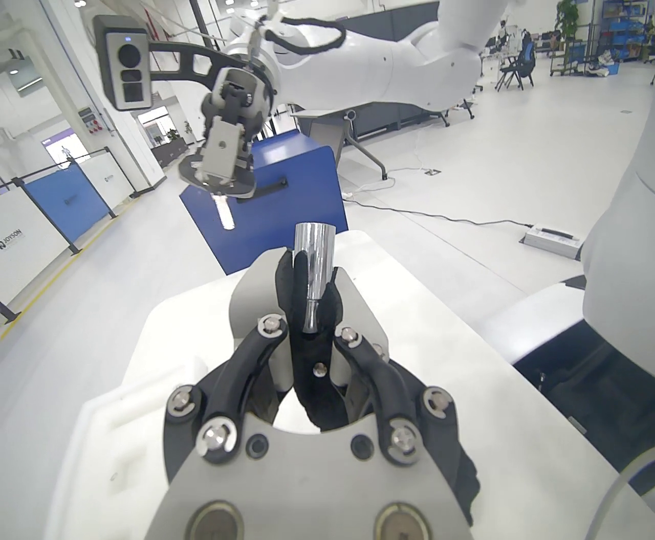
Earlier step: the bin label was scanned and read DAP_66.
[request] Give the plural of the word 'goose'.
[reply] Geese
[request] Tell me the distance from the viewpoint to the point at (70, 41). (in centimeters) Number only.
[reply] 324
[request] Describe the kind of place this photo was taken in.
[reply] An indoor robotics lab or workshop
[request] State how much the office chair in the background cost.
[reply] Can't tell from the photo
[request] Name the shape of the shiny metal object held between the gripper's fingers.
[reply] Cylindrical
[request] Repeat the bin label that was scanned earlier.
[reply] DAP_66
